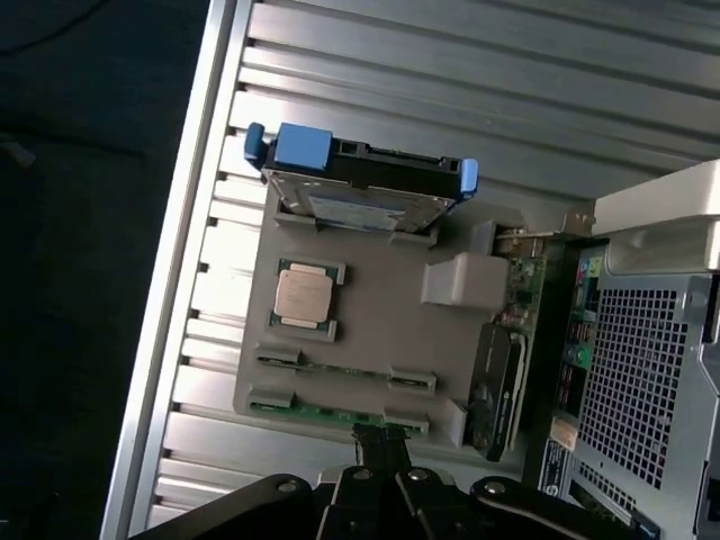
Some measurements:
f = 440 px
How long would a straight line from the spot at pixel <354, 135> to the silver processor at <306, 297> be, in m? 0.147
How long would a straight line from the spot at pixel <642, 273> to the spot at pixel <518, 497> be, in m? 0.247
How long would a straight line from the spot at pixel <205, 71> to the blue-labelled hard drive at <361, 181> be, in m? 0.242
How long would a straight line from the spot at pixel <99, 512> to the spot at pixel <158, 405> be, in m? 1.096
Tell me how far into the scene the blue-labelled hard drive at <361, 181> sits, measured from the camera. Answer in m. 0.225
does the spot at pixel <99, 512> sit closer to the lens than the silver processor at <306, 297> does no
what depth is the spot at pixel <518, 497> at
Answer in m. 0.096
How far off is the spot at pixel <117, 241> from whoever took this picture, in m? 1.212
